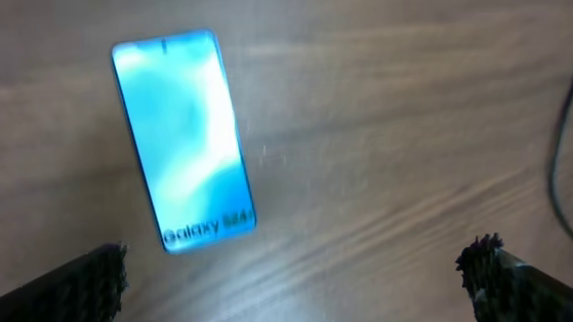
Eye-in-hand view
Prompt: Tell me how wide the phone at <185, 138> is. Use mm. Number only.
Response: 75

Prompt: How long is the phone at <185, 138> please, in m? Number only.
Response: 0.157

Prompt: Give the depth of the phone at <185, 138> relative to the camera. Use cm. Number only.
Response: 24.7

